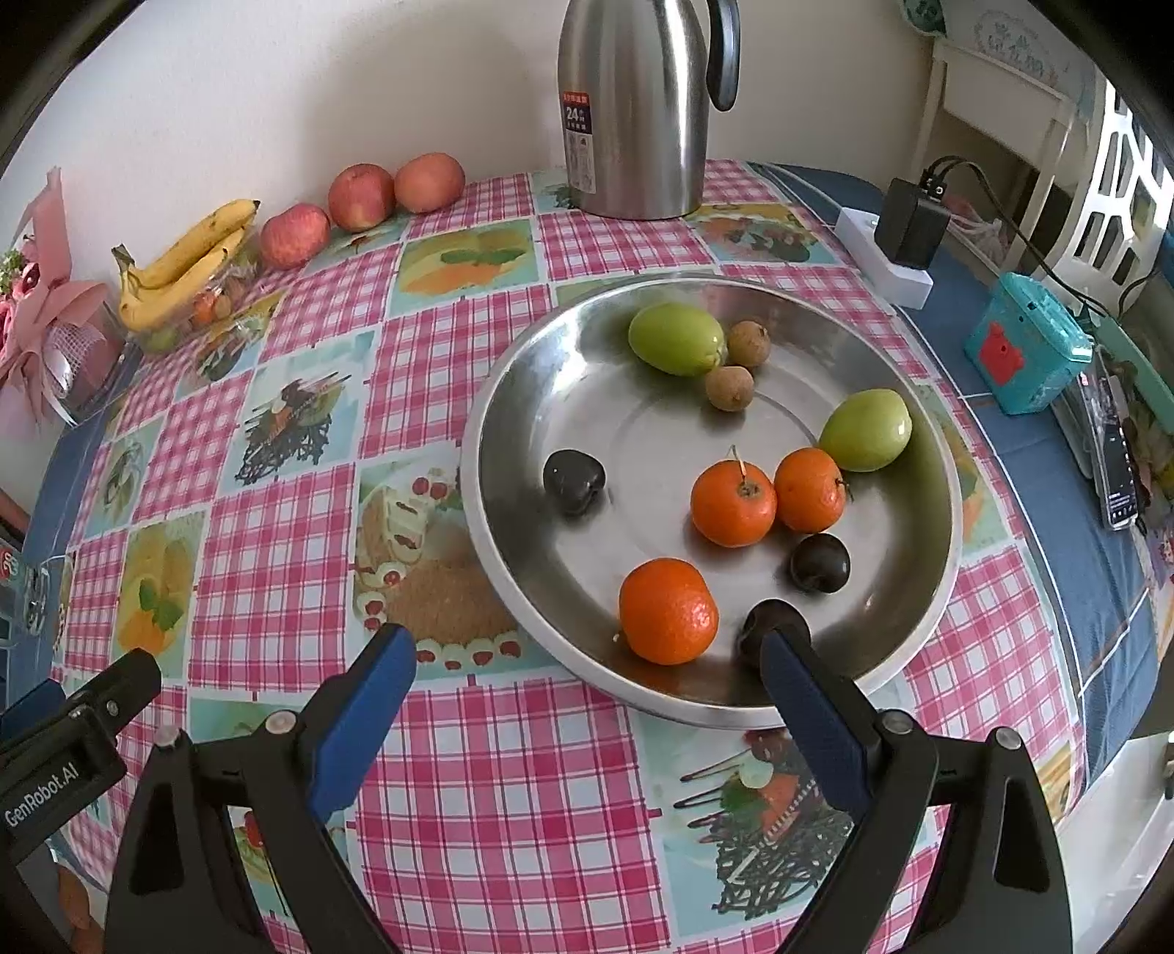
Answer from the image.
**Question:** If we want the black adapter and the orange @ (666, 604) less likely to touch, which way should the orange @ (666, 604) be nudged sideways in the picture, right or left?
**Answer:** left

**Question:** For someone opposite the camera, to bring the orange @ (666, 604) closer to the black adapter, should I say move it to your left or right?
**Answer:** left

